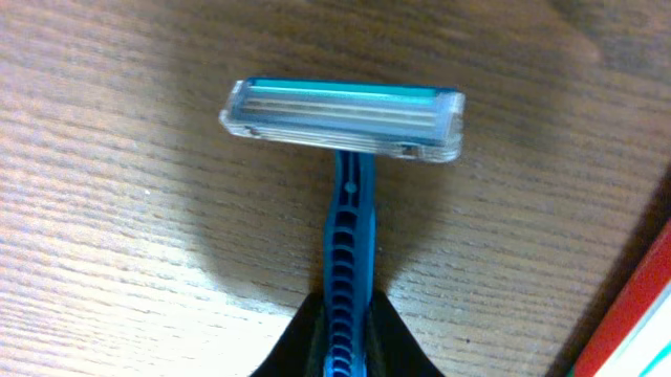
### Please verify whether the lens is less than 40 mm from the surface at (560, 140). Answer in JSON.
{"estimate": false}

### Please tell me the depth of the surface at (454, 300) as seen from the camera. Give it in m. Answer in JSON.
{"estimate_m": 0.096}

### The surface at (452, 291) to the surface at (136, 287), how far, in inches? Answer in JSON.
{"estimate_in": 3.5}

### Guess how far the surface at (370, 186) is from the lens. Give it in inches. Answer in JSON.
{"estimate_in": 3.2}

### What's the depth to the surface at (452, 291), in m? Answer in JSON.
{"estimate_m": 0.095}

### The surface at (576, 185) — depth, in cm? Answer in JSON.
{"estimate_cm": 8.3}

